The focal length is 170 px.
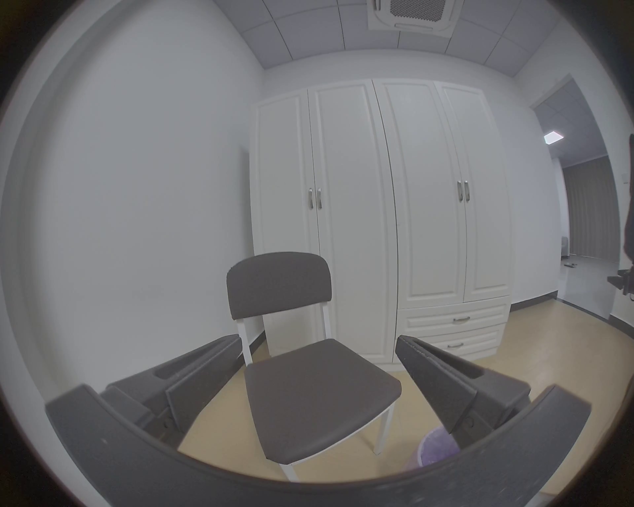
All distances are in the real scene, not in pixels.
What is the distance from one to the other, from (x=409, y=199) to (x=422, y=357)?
884 mm

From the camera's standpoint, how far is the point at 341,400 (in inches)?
13.74

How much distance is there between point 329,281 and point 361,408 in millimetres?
453

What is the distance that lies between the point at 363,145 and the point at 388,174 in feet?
0.675

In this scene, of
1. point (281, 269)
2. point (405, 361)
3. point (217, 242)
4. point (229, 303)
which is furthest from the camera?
point (217, 242)

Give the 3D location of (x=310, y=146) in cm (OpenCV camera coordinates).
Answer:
(-3.0, -59.0, 84.0)

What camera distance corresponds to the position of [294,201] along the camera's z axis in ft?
2.936

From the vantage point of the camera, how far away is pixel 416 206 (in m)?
0.767

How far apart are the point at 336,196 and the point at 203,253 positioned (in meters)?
0.781

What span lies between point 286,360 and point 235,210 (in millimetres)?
1018

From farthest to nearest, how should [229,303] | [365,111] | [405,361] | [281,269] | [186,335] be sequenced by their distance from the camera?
[365,111] → [186,335] → [281,269] → [229,303] → [405,361]

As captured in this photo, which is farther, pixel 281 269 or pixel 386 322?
pixel 386 322

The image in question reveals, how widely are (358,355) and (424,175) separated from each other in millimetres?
883

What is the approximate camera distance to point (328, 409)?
12.73 inches

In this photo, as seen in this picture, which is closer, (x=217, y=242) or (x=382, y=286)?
(x=382, y=286)

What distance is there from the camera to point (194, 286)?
2.483ft

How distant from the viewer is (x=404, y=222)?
790 mm

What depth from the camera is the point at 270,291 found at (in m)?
0.558

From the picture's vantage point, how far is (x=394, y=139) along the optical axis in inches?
29.27

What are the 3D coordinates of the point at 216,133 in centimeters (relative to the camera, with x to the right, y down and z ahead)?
(-65.8, -80.1, 88.6)

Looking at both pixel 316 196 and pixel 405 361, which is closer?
pixel 405 361

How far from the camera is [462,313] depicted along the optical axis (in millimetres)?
751

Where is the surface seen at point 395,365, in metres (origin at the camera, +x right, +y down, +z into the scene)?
(0.488, 0.683, 0.880)
